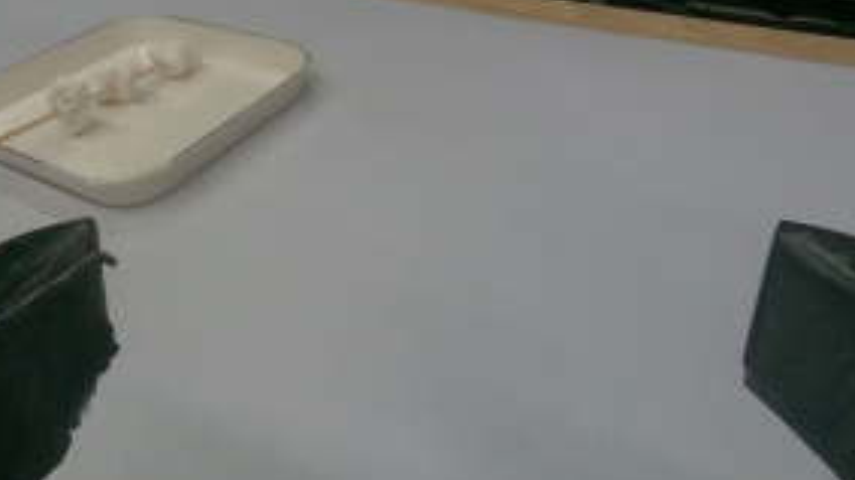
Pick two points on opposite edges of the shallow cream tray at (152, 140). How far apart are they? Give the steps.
Physical size ≈ 15.6 cm
Edge pixels: (11, 164), (280, 43)
Size in the image = √((280 - 11)² + (164 - 43)²) = 295 px
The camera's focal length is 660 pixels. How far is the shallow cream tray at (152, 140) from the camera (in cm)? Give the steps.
Distance = focal length × physical size / size in the image = 660 × 15.6 / 295 = 34.9 cm
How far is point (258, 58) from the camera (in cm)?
37.9
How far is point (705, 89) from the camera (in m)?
0.342
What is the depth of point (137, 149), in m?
0.319
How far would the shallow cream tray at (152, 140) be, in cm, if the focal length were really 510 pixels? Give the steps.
Distance = focal length × physical size / size in the image = 510 × 15.6 / 295 = 27.0 cm
